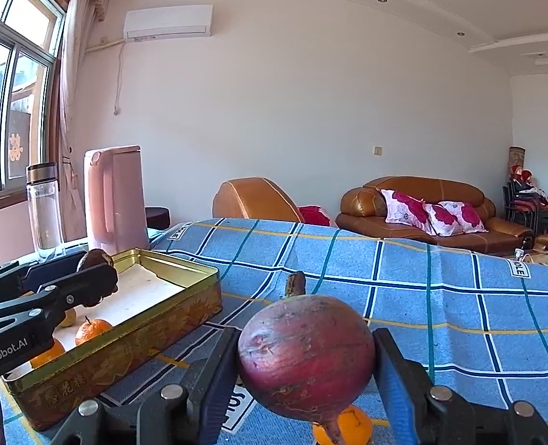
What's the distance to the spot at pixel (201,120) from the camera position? ~8.1 ft
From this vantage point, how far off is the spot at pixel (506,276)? ~1.1 ft
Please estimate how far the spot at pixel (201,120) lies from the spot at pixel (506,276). ~8.3 ft
